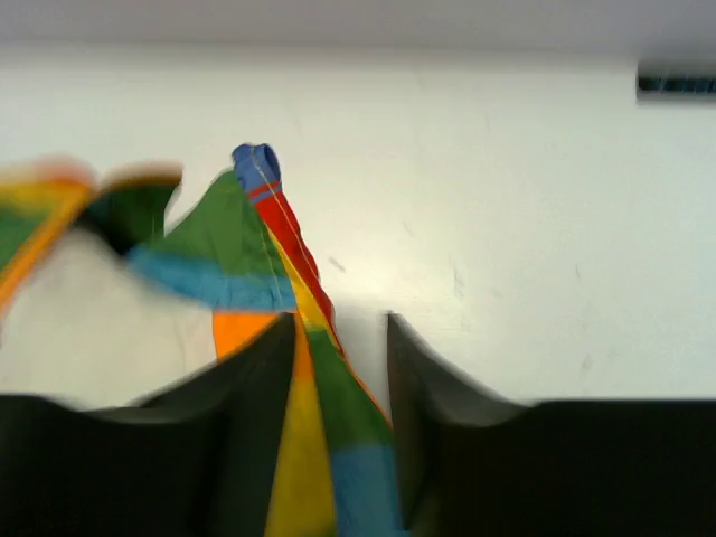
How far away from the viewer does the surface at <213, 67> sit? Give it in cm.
48.0 cm.
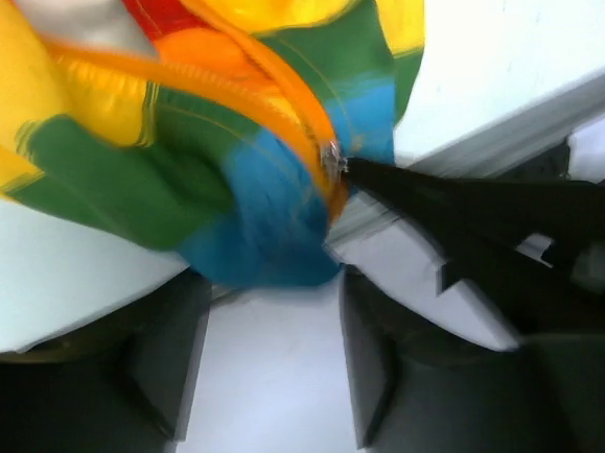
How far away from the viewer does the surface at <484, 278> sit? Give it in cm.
9.5 cm.
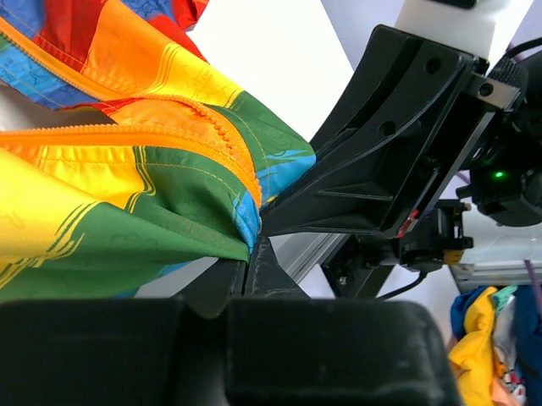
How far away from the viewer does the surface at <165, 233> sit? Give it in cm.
12.3 cm.
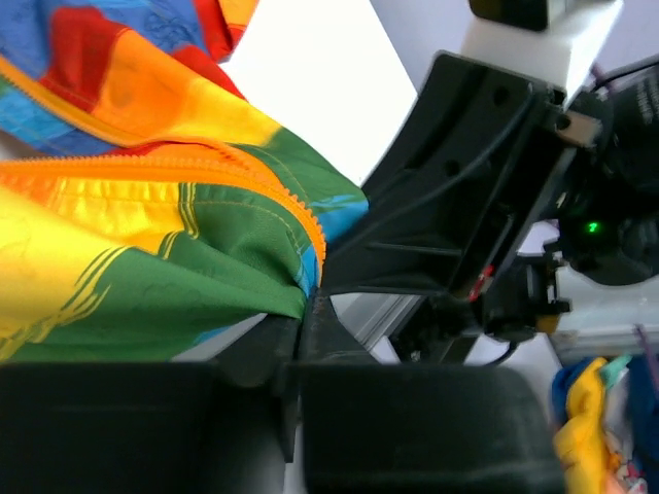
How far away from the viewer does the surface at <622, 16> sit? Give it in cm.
50.1 cm.
